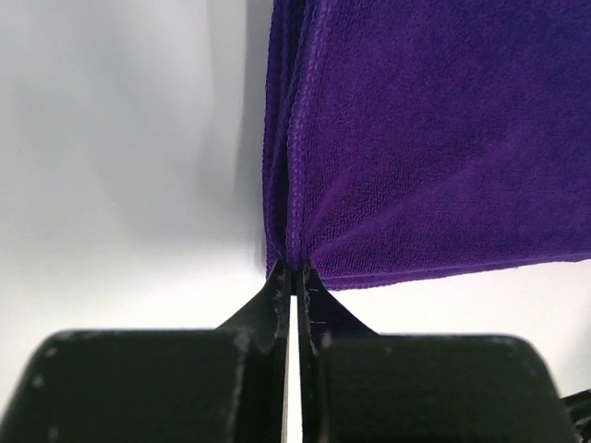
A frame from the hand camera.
checking depth order, the purple towel at (443,138) or the point at (223,130) nearer the camera?
the point at (223,130)
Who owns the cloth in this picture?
Can't tell from the photo.
Guess how far the point at (162,325) is from the lens.
0.174 m
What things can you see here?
A folded purple cloth on a white surface, a black gripper, and part of a dark object at the lower right edge.
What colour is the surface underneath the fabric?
White.
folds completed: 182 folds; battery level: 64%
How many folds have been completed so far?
182 folds.
